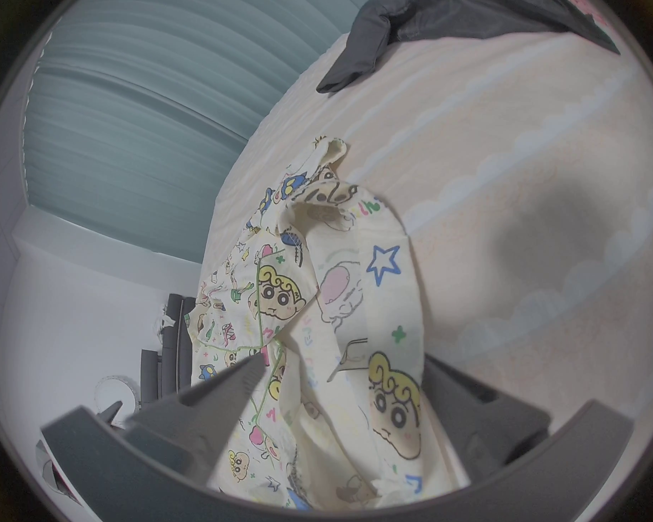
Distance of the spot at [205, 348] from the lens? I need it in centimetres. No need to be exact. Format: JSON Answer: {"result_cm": 32}
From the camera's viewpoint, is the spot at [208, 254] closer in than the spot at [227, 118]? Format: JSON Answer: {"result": true}
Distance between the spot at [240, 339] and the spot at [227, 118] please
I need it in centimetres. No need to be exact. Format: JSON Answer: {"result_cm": 141}
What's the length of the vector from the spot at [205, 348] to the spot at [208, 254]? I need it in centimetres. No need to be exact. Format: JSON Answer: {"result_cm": 47}
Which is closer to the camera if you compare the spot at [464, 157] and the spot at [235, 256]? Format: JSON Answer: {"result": "spot at [464, 157]"}
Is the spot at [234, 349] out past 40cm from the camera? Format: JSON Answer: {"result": false}
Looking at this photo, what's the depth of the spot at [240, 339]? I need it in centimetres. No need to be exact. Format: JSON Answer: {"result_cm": 23}
